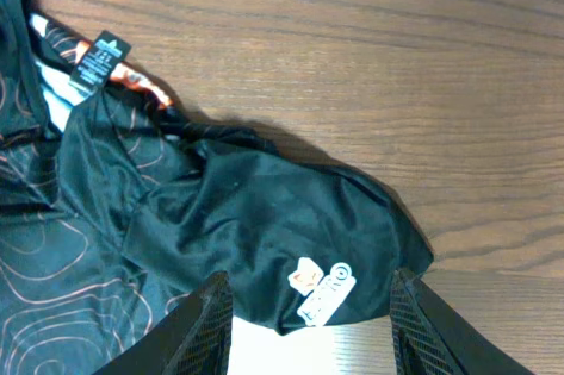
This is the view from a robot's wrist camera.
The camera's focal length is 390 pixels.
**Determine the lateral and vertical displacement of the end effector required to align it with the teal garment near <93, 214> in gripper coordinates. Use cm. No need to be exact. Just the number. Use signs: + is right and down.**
(-19, 11)

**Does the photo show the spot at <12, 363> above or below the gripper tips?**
below

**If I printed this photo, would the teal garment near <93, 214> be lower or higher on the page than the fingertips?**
higher

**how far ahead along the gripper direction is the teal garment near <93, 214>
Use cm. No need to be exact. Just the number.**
21

